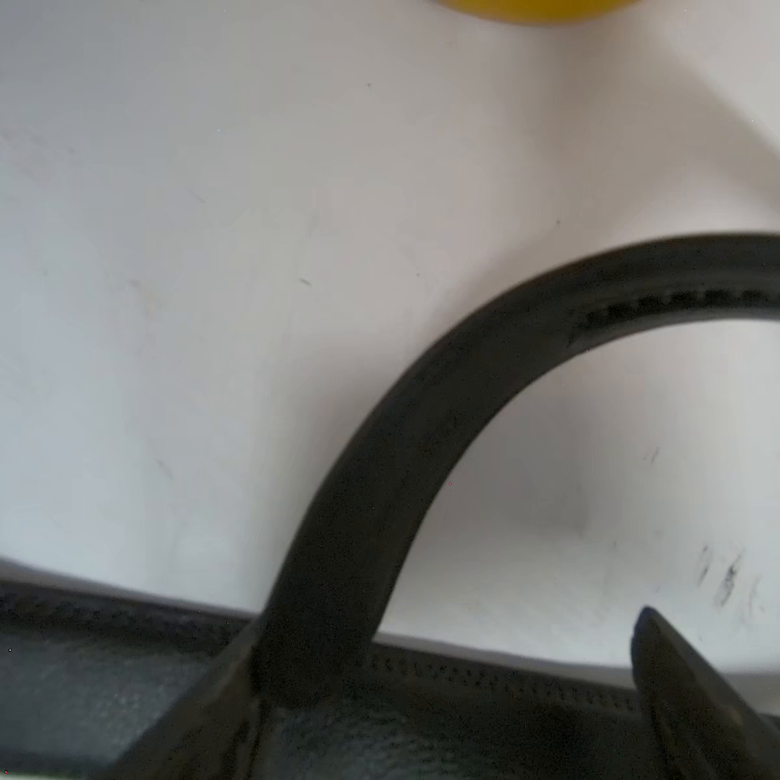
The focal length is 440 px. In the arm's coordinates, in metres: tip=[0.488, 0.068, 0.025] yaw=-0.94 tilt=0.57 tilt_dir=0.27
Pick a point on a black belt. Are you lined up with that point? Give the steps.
Black belt: at (374, 472)
Going straight down, the gripper lands at: (445, 608)
Gap right in the picture ≈ -0.017 m
Gap up in the picture ≈ 0.032 m
Picture right, in the arm's axes = (cos(yaw), sin(yaw)) = (cos(-0.94), sin(-0.94)) = (0.590, -0.808)
Picture up, in the arm's axes = (-sin(yaw), cos(yaw)) = (0.808, 0.590)
Move = gap right * picture right + gap up * picture up = -0.017 * (0.590, -0.808) + 0.032 * (0.808, 0.590) = (0.016, 0.033) m
New position = tip + move = (0.488, 0.068) + (0.016, 0.033) = (0.504, 0.101) m
Length of the move = sqrt(0.016^2 + 0.033^2) = 0.037 m
Lined up (within 0.02 m)? 0.037 >= 0.02, so no
